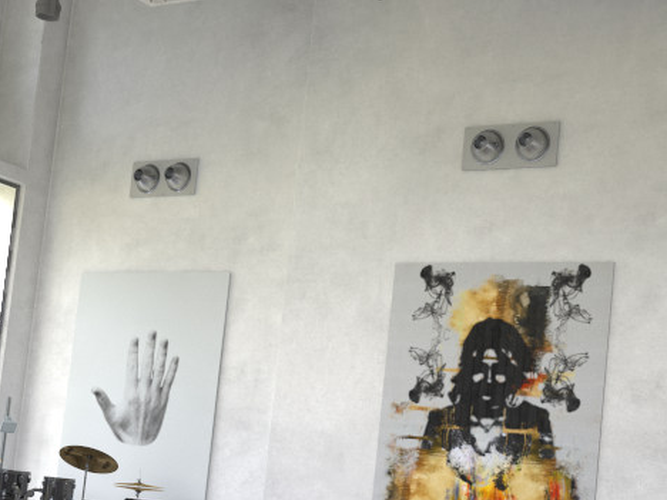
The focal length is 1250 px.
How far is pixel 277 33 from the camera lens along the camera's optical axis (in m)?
15.3

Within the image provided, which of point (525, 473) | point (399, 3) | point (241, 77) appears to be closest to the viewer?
point (525, 473)

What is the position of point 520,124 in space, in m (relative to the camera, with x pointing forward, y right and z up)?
(12.79, 1.88, 1.25)

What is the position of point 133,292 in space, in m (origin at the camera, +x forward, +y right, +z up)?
(15.52, -2.49, -0.54)

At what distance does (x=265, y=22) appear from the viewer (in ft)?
50.5

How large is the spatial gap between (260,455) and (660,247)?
5.10 meters

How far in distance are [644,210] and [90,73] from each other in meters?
8.02

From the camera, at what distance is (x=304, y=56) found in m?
15.0

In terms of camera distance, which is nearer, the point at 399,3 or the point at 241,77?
the point at 399,3

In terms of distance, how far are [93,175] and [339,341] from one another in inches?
187

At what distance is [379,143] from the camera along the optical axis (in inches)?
537

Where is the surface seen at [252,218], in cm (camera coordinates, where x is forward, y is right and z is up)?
(1486, -95, 36)

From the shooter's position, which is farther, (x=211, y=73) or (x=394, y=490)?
(x=211, y=73)

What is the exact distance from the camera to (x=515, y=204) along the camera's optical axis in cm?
1265

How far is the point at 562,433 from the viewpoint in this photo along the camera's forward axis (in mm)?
11846

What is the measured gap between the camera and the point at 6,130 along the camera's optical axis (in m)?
16.7

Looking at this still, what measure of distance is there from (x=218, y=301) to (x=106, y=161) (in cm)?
275

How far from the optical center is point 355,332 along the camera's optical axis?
13.3 m

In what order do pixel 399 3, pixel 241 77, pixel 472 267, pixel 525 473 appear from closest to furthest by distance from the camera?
pixel 525 473, pixel 472 267, pixel 399 3, pixel 241 77

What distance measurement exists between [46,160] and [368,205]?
5.23 metres

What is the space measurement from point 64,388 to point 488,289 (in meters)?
6.09

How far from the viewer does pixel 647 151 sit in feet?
39.6
